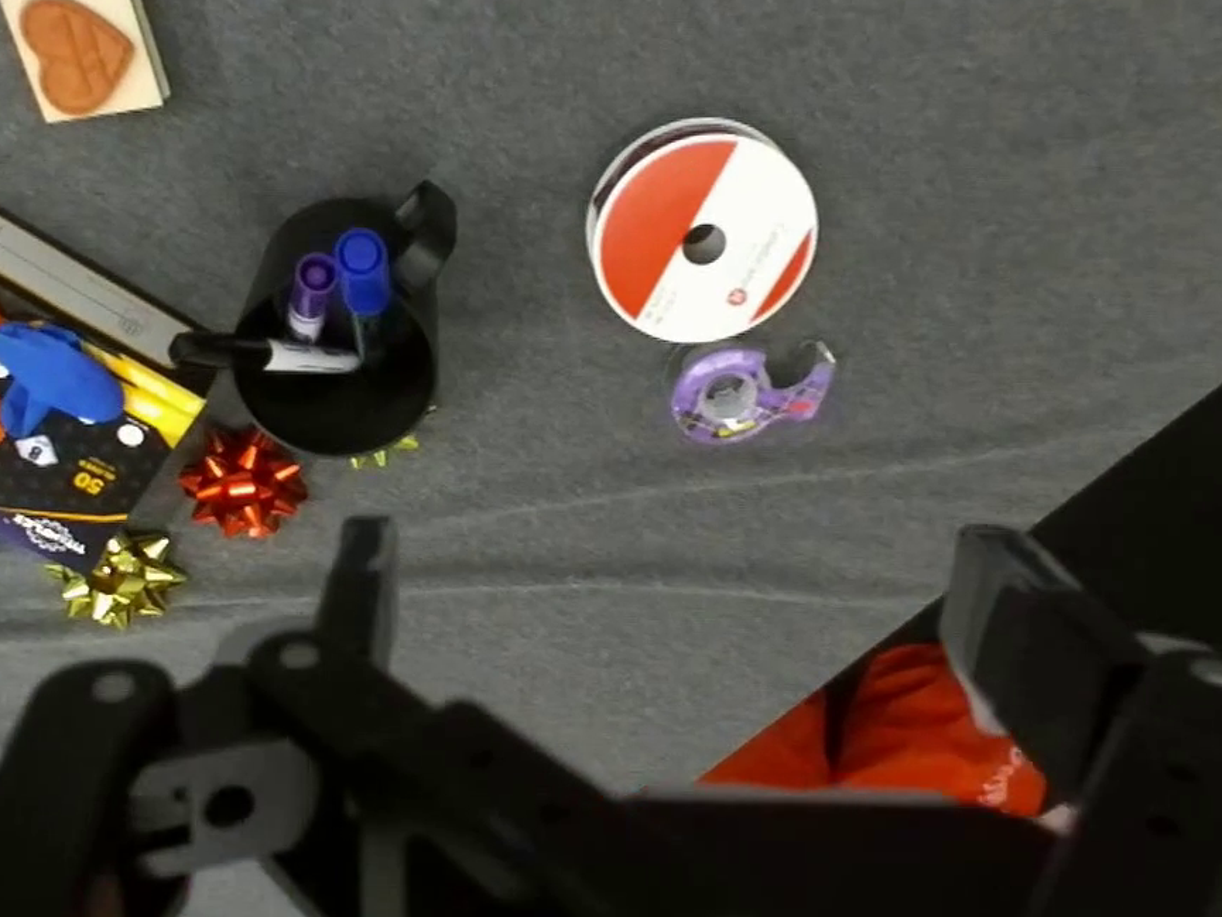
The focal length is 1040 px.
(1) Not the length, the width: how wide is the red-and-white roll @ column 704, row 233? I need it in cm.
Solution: 9.8cm.
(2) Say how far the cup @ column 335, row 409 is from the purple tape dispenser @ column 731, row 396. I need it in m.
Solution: 0.200m.
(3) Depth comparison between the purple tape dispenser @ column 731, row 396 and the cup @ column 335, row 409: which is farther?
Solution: The purple tape dispenser.
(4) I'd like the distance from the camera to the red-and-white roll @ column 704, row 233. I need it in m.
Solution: 0.471m.
